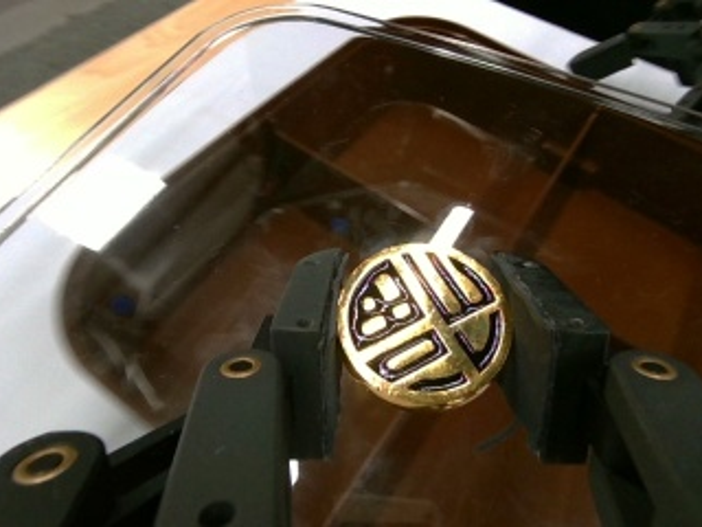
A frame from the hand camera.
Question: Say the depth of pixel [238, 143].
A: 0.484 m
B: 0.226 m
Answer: B

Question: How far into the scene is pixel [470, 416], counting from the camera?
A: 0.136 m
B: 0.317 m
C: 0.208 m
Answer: C

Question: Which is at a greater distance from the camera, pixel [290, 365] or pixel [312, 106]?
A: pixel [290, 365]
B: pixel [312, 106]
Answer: B

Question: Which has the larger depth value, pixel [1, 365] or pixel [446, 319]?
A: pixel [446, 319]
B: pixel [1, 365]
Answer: B

